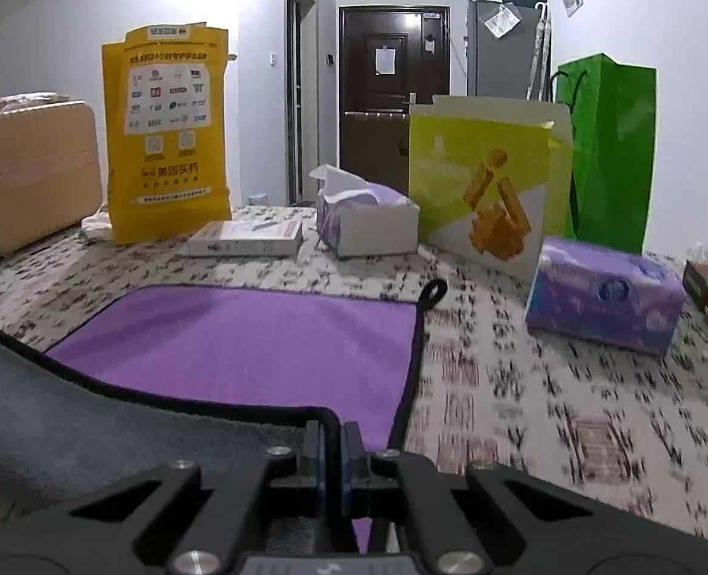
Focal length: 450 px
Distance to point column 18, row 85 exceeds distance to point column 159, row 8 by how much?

Around 0.45m.

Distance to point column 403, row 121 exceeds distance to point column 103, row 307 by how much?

Around 0.82m.

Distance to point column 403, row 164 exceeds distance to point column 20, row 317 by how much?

Around 0.87m.

